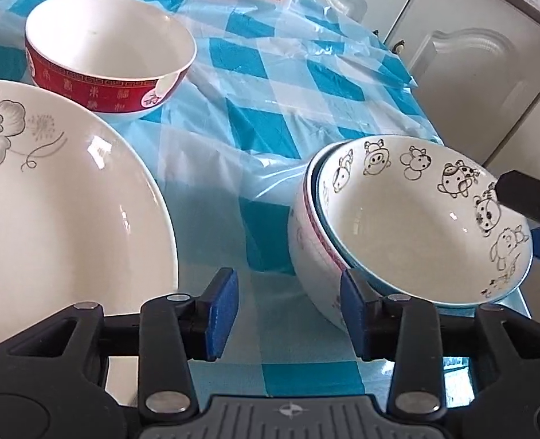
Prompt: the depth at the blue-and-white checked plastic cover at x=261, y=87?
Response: ~35.9 centimeters

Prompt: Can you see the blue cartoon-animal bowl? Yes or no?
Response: yes

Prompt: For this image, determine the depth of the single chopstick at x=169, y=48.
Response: single chopstick not visible

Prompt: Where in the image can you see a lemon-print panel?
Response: no lemon-print panel visible

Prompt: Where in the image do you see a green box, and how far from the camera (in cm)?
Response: no green box in view

